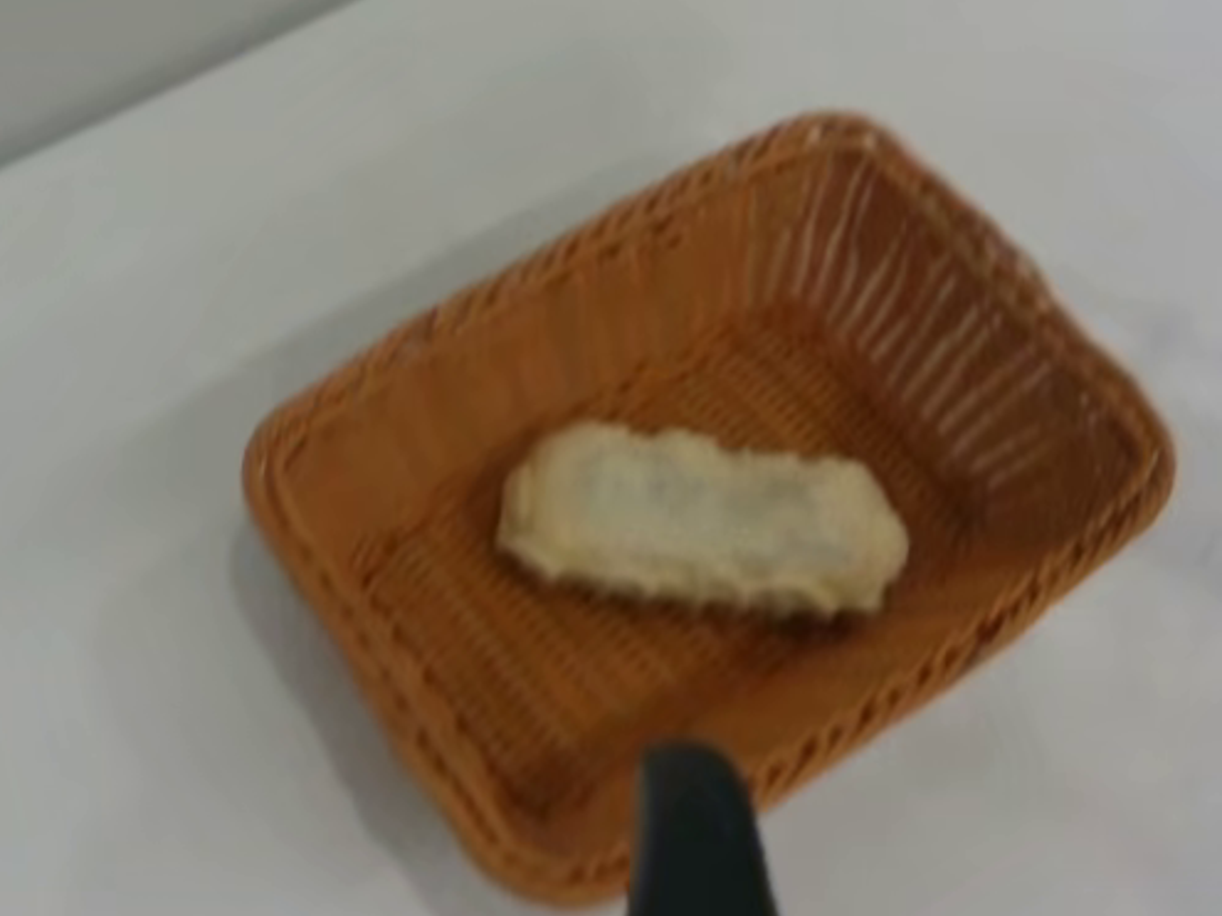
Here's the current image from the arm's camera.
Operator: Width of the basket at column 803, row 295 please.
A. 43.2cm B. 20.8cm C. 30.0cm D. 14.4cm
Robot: B
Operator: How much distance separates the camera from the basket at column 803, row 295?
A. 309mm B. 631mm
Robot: B
